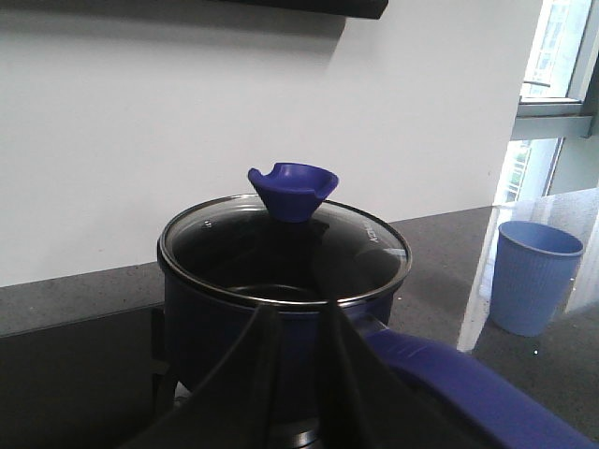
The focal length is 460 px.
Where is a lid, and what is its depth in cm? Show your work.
Position in the image: (250, 257)
Endpoints: (159, 242), (409, 264)
Apparent span = sqrt((409 - 159)^2 + (264 - 242)^2) = 251 px
Actual span ≈ 16.1 cm
Depth = focal length * actual span / apparent span = 460 * 16.1 / 251 = 29.5 cm
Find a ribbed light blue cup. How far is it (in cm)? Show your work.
Position in the image: (537, 259)
Endpoints: (529, 336), (542, 225)
Apparent span = sqrt((542 - 529)^2 + (336 - 225)^2) = 112 px
Actual span ≈ 11.8 cm
Depth = focal length * actual span / apparent span = 460 * 11.8 / 112 = 48.5 cm
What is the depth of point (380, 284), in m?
0.27
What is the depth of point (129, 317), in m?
0.46
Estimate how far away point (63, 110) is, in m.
0.46
